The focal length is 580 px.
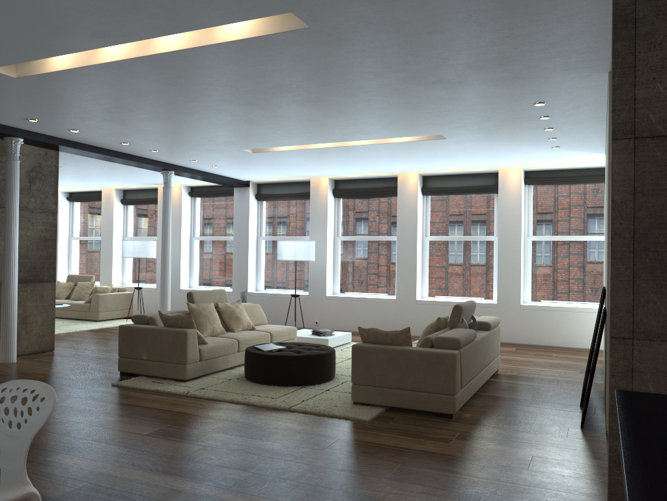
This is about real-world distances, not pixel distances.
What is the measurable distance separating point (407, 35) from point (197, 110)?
2.99 metres

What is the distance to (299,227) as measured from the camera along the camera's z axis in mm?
12111

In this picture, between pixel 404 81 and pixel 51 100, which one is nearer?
pixel 404 81

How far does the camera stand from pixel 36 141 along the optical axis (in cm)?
766

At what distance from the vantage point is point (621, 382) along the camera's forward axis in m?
2.91

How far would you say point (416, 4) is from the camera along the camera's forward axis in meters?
3.61

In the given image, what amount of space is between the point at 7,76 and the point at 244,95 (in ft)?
6.97

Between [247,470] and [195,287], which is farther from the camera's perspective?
[195,287]

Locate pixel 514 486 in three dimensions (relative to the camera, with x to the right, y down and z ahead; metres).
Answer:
(1.13, 1.47, 3.61)

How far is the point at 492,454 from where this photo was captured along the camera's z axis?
4.20m

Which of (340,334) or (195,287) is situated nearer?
(340,334)

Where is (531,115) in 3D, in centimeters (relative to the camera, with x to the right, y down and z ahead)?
(216, -147, 628)

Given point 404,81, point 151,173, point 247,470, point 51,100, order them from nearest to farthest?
point 247,470 → point 404,81 → point 51,100 → point 151,173

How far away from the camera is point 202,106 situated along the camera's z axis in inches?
242

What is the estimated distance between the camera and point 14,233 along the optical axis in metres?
7.45

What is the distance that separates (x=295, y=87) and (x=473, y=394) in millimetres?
3477

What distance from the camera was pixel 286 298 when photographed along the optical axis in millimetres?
11787

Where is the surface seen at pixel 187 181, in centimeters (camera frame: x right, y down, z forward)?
(-312, -147, 1232)

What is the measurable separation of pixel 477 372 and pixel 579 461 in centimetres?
194

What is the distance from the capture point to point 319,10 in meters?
3.73

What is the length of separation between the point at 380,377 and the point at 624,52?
11.3 feet

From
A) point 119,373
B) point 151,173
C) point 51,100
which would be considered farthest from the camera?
point 151,173

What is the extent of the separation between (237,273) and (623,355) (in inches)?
394
